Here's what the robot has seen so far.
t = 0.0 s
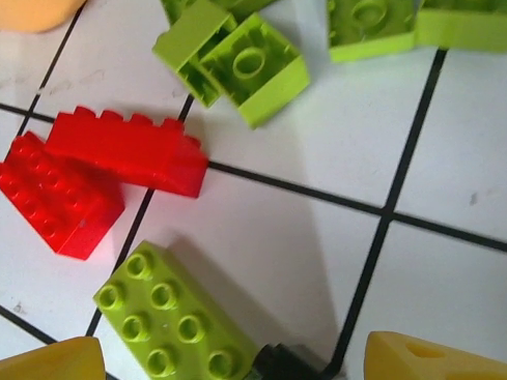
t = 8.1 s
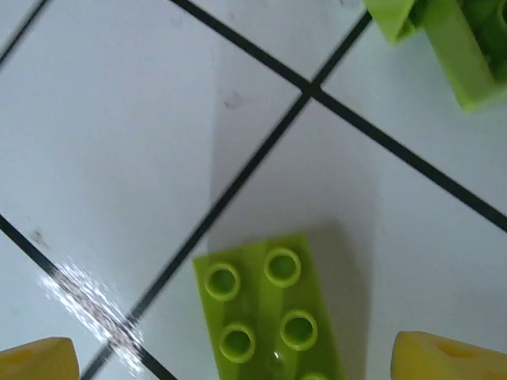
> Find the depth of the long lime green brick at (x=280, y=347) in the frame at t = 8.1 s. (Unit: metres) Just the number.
0.105
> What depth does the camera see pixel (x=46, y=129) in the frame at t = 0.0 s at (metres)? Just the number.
0.219
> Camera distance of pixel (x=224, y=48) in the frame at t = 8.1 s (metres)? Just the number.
0.137
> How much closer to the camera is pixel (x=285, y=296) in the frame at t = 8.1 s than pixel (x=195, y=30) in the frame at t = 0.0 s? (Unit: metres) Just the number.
0.058
